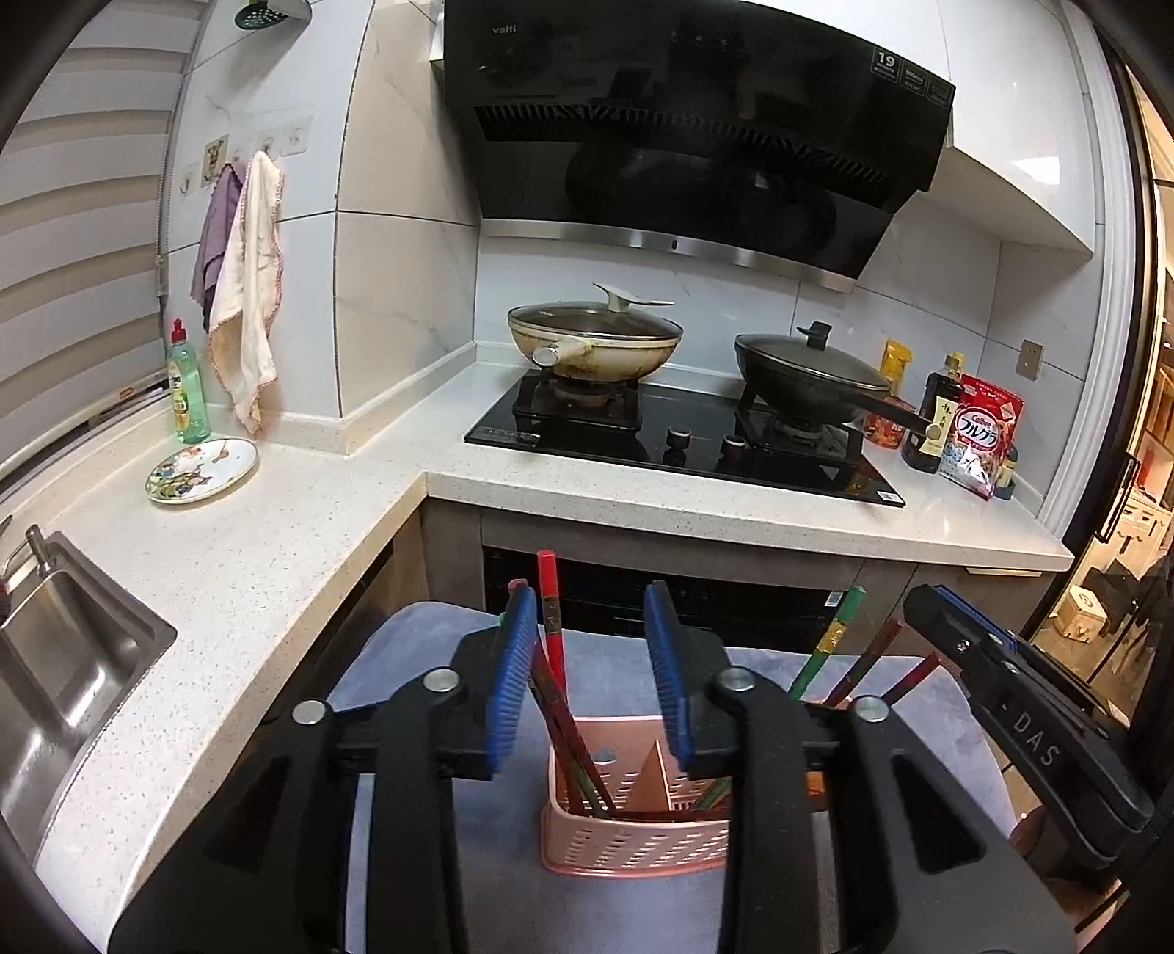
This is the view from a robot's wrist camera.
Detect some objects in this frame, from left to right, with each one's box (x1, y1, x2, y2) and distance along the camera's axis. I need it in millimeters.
- white towel: [209, 151, 284, 434]; 464 mm
- black gas stove: [465, 371, 905, 506]; 702 mm
- chopstick: [507, 578, 606, 817]; 203 mm
- chopstick: [531, 642, 616, 816]; 179 mm
- chopstick: [536, 550, 569, 698]; 191 mm
- pink plastic basket: [541, 716, 729, 878]; 232 mm
- black frying pan: [734, 322, 938, 435]; 702 mm
- chopstick: [788, 586, 867, 699]; 202 mm
- chopstick: [823, 617, 903, 708]; 176 mm
- chopstick: [881, 652, 941, 706]; 148 mm
- dark sauce bottle: [901, 352, 963, 473]; 734 mm

